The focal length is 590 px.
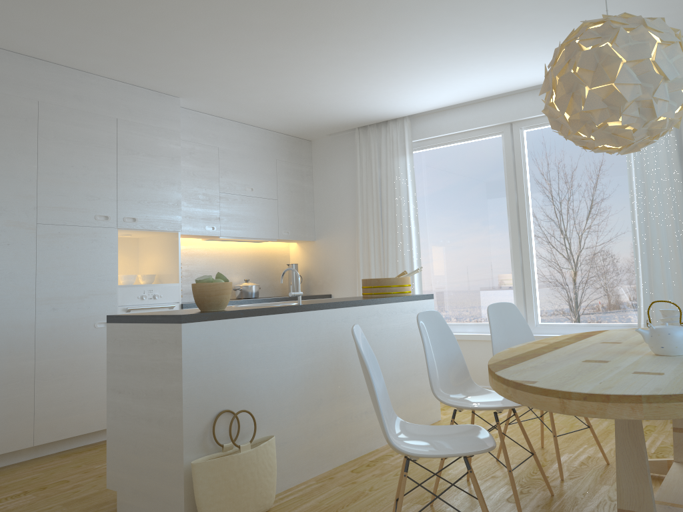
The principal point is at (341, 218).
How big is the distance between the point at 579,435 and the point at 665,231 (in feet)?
5.60

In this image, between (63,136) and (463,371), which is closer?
(463,371)

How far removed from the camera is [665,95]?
95.2 inches

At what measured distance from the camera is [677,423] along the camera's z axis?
9.74 ft

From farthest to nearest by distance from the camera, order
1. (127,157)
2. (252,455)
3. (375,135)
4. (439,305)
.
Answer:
(375,135) > (439,305) > (127,157) > (252,455)

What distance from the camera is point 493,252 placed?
5.48 metres

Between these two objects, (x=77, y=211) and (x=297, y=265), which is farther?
(x=297, y=265)

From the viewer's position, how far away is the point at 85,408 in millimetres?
4119

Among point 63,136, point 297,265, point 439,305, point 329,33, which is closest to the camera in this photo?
point 329,33

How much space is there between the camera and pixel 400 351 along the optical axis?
4116 mm

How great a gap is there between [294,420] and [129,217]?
222 cm

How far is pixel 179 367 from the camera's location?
8.69 feet

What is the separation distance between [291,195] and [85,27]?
3097 mm

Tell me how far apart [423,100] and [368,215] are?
1.36 m

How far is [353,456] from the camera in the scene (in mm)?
3567

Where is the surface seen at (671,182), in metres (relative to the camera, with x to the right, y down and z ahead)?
(2.51, -0.28, 4.48)

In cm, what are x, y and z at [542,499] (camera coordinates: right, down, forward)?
(95, 133, 280)

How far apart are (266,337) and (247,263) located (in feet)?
10.8

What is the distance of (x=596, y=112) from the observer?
2501 mm

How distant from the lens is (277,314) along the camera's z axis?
317cm

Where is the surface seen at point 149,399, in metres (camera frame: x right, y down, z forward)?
(-0.90, 0.85, 2.77)

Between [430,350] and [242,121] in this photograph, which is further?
[242,121]

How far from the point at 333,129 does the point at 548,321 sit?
114 inches
